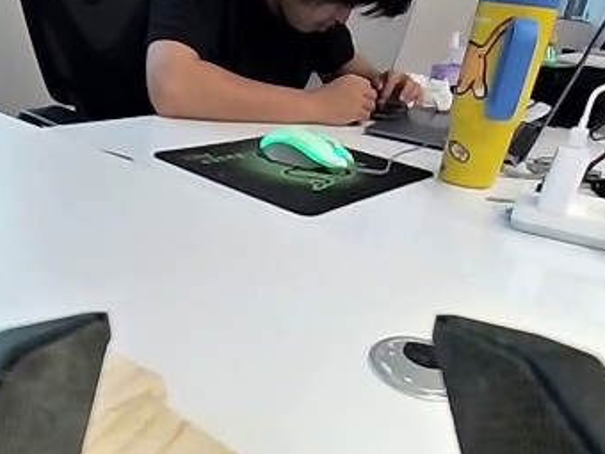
- Compare the depth of pixel (111, 410) and pixel (371, 372). Which is farther?
= pixel (371, 372)
- Between pixel (315, 424) and pixel (29, 358), how far is it (m)? No need to be exact. Just the number.
= 0.19
- Need to know the nearer one: pixel (29, 358) or pixel (340, 177).
= pixel (29, 358)
- Which one is farther, camera-wise: pixel (315, 424) or pixel (273, 344)?
= pixel (273, 344)
- Say the depth of pixel (499, 271). In m, please. No need to be exact. Just the number.
= 0.45
